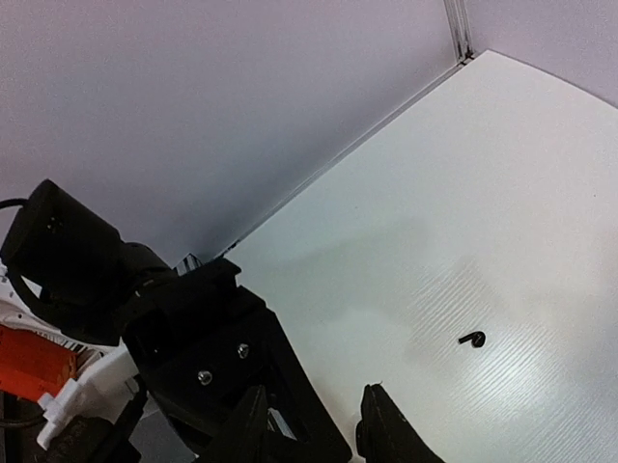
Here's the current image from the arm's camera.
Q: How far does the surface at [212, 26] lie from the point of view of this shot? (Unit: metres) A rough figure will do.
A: 0.39 metres
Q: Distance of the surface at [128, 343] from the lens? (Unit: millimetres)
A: 125 millimetres
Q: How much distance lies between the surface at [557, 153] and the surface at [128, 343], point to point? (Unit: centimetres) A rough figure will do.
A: 54 centimetres
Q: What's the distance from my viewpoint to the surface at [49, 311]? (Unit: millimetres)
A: 169 millimetres
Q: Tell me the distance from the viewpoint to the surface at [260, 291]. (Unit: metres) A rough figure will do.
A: 0.49 metres
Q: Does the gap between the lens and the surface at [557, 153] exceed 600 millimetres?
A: no
